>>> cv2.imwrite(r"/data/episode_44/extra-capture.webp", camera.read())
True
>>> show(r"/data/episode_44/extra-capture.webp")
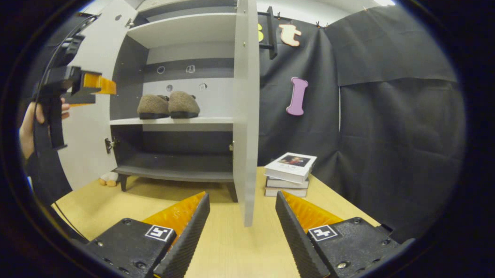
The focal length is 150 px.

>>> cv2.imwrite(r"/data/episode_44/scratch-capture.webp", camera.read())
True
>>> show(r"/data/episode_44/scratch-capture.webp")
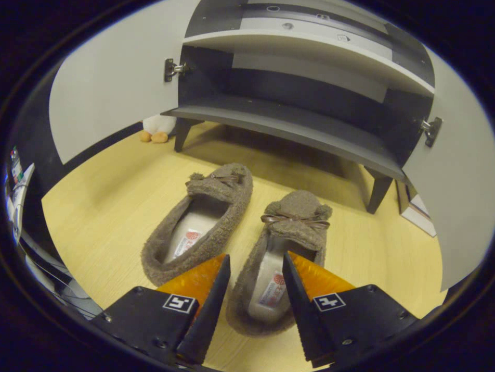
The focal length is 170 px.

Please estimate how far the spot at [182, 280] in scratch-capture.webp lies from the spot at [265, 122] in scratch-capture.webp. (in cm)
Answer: about 29 centimeters
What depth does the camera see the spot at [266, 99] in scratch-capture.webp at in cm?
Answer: about 54 centimeters
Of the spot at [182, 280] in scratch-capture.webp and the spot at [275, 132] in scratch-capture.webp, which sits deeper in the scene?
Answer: the spot at [275, 132] in scratch-capture.webp
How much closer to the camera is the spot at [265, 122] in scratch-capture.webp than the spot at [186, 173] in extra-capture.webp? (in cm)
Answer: 24 centimeters
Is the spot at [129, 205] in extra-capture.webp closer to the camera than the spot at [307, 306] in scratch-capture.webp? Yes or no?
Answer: no
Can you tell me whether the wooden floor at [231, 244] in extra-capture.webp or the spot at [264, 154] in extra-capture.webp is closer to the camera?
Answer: the wooden floor at [231, 244] in extra-capture.webp
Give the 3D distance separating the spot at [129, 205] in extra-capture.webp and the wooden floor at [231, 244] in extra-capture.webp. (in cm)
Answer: about 49 centimeters
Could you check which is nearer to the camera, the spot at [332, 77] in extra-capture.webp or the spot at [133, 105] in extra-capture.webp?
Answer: the spot at [133, 105] in extra-capture.webp
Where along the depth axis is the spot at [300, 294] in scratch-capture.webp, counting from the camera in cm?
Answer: about 8 centimeters
